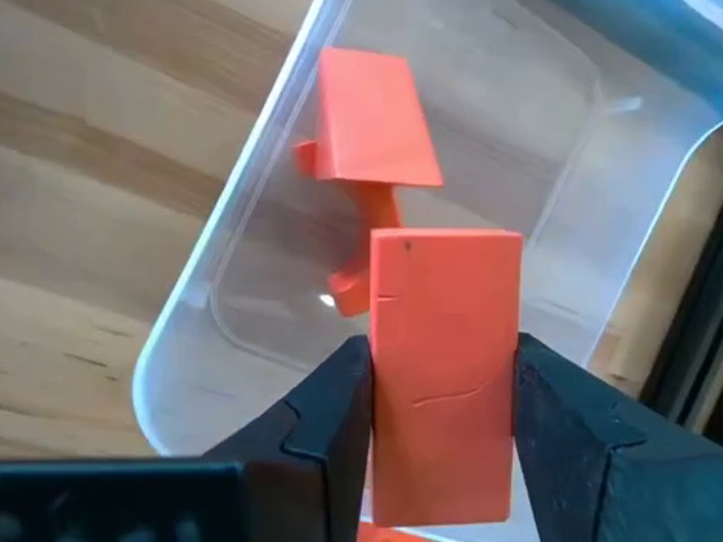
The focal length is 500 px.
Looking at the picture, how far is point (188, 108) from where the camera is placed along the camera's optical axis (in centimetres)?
18.2

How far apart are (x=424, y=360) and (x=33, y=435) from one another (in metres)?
0.165

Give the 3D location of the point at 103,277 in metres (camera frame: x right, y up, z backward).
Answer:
(-0.092, -0.002, -0.184)

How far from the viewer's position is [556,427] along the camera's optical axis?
0.074 metres

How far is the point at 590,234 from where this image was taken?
0.230m

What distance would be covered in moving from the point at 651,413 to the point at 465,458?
4.0cm

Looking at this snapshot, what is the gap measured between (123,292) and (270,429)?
14.2 centimetres

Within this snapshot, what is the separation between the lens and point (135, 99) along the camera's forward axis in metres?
0.177

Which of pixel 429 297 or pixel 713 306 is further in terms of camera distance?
pixel 713 306

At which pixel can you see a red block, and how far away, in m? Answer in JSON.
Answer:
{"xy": [444, 372], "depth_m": 0.097}

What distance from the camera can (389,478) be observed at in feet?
0.322

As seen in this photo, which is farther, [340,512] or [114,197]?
[114,197]

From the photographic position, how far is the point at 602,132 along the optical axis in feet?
0.731

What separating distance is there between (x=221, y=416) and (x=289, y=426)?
0.148m

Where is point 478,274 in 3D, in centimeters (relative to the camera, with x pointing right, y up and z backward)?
(2.3, -0.1, -9.6)

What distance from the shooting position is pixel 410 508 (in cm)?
9.9

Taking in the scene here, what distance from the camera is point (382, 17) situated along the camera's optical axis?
0.628 ft

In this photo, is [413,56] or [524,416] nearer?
[524,416]
